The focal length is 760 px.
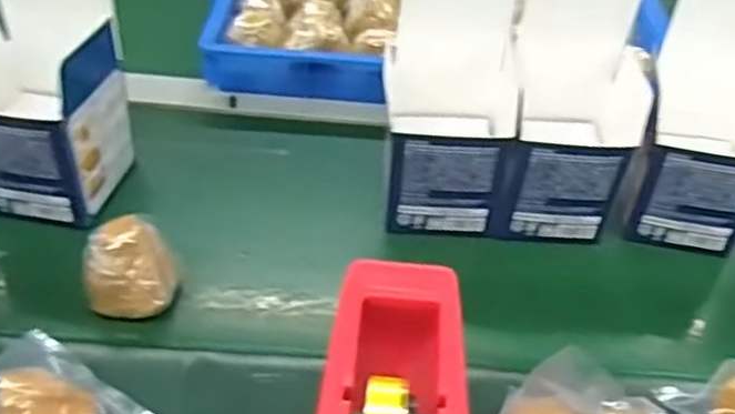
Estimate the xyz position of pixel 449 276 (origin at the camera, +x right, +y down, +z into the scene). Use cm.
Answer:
(4.2, 3.6, 38.9)

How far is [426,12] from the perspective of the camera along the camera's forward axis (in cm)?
51.5

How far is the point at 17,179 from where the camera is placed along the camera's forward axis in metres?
0.52

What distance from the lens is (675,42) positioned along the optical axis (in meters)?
0.53

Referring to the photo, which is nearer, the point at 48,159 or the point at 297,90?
the point at 48,159

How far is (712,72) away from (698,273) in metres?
0.15

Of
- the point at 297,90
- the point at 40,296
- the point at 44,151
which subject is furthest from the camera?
the point at 297,90

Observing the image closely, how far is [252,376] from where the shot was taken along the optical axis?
0.45 metres

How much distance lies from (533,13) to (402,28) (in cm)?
9.1

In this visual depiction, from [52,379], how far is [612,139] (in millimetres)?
412

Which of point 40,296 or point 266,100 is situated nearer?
point 40,296

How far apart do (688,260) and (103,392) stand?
1.334ft

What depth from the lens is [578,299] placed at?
22.02 inches

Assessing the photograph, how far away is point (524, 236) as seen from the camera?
54.3 cm

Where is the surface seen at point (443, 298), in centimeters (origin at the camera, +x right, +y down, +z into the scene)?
(3.9, 4.6, 38.0)

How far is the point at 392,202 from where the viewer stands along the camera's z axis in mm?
526

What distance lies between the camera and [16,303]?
55.4 centimetres

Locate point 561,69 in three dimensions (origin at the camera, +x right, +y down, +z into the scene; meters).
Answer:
(0.141, -0.100, 0.543)

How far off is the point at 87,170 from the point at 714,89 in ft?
1.46

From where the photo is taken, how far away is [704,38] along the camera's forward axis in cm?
52.0

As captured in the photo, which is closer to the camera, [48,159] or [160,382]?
[160,382]

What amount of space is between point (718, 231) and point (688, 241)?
0.02m

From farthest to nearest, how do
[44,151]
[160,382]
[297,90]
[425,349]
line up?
[297,90]
[44,151]
[160,382]
[425,349]
